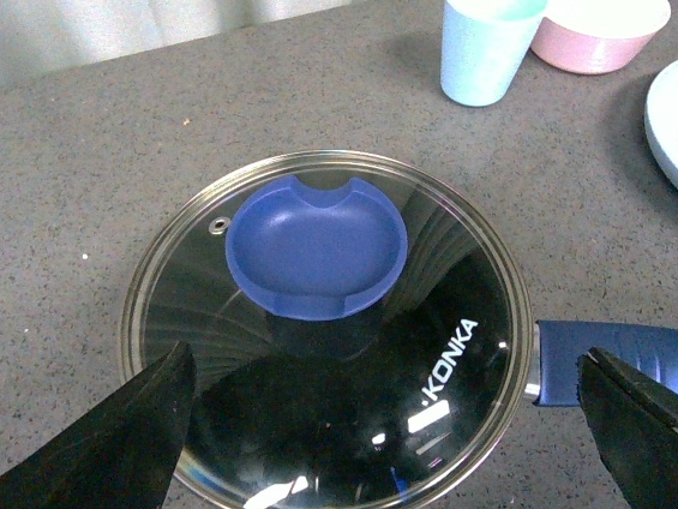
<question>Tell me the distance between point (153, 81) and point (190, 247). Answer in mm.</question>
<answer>~280 millimetres</answer>
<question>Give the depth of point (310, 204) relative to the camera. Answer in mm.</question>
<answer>~175 millimetres</answer>
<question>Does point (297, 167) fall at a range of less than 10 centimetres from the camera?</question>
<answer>No</answer>
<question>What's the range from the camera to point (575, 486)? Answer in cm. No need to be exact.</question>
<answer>~23 centimetres</answer>
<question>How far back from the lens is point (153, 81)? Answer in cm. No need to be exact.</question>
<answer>~43 centimetres</answer>
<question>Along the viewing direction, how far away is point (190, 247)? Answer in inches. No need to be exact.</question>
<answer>~8 inches</answer>
